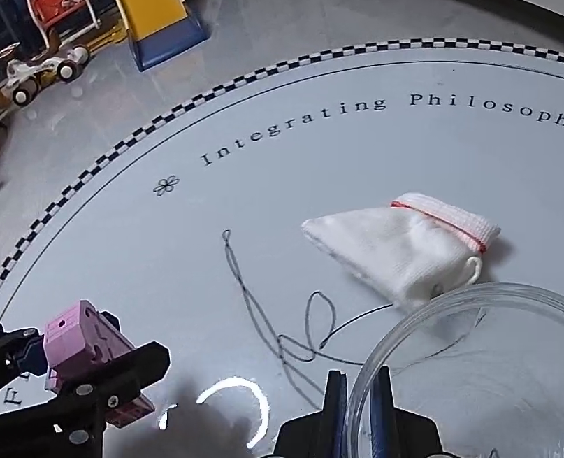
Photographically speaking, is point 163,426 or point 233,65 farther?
point 233,65

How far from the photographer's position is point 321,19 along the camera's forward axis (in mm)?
1682

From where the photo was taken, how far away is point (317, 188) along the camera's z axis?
0.982 ft

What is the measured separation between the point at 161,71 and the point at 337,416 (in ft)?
6.32

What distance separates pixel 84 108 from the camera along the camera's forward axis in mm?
1815

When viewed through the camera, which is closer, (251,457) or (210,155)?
(251,457)

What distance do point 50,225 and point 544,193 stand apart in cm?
42.6

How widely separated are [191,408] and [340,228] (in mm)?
125

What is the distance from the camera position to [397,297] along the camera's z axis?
0.631 ft

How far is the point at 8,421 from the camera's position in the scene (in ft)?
0.38

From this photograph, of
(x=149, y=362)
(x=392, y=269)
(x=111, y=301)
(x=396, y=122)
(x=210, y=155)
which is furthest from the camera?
(x=210, y=155)

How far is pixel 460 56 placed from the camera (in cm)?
37.6

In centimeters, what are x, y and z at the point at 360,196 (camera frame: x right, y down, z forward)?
(5.2, -2.2, 28.2)

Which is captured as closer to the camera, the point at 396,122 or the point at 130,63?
the point at 396,122

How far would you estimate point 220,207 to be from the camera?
316mm

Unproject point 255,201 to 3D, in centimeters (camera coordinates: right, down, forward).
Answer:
(-1.9, -2.0, 30.9)

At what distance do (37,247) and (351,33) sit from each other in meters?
1.43

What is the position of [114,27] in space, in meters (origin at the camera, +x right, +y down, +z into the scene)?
(-1.221, -1.414, 2.622)

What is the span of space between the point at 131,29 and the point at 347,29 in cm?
125.4

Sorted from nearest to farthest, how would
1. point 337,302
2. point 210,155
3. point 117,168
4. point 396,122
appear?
1. point 337,302
2. point 396,122
3. point 210,155
4. point 117,168

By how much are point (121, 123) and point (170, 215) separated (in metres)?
1.37

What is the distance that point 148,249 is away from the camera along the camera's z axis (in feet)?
1.02

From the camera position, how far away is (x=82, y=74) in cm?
227.6
